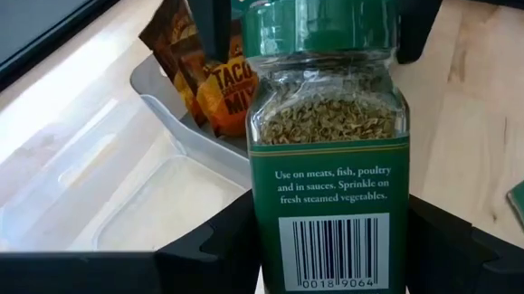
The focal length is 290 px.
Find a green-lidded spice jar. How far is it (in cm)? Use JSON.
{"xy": [328, 111], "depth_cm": 7.4}
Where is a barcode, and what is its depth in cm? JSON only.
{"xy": [335, 246], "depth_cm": 8.0}
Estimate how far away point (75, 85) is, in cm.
38.3
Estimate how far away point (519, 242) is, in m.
0.254
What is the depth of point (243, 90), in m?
0.274
